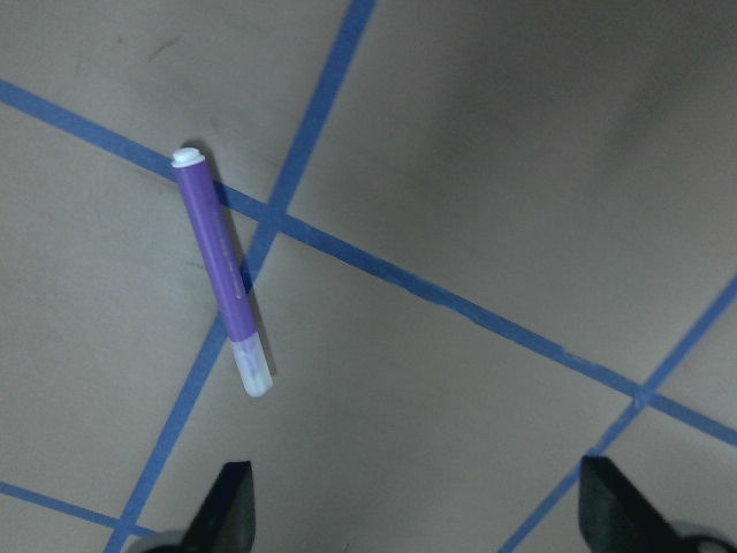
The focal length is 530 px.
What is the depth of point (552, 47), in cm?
23.7
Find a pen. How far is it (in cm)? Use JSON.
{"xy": [223, 283], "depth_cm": 27.0}
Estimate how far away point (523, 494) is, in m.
0.35
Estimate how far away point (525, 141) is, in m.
0.25
